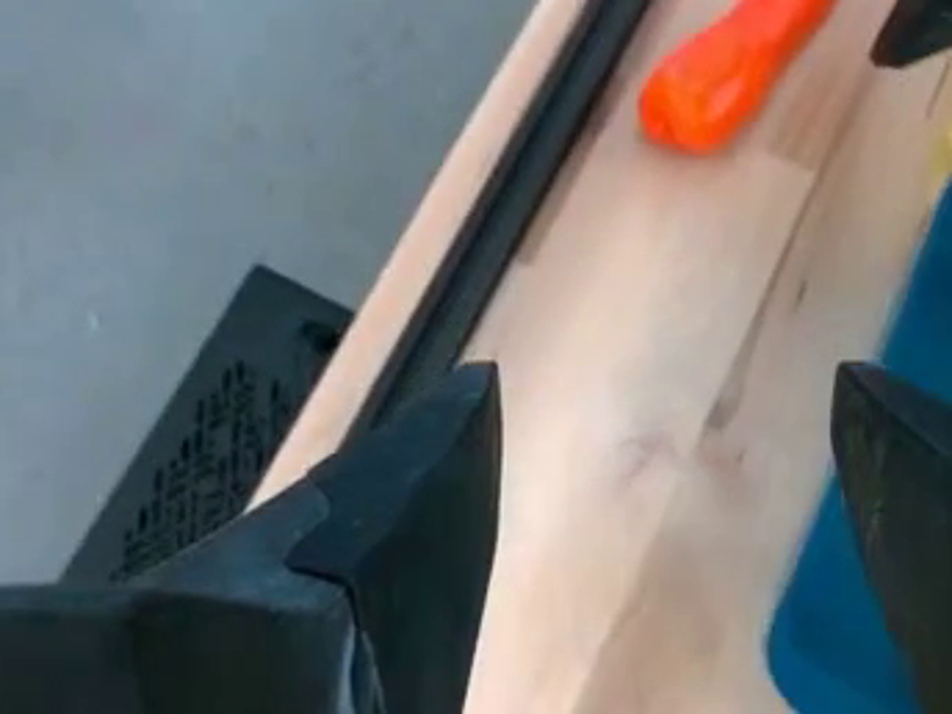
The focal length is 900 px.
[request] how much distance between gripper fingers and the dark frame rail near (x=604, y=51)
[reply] 284 mm.
